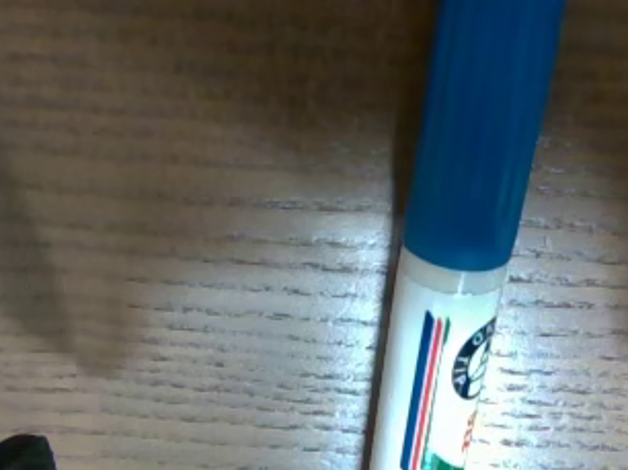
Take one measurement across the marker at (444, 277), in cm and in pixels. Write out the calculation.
True size ≈ 1.4 cm
Opposite edges: (398, 270), (502, 286)
Size in the image = sqrt((502 - 398)^2 + (286 - 270)^2) = 105 px
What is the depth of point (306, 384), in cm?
11.2
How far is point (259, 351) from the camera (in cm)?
10.9
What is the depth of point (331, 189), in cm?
9.8
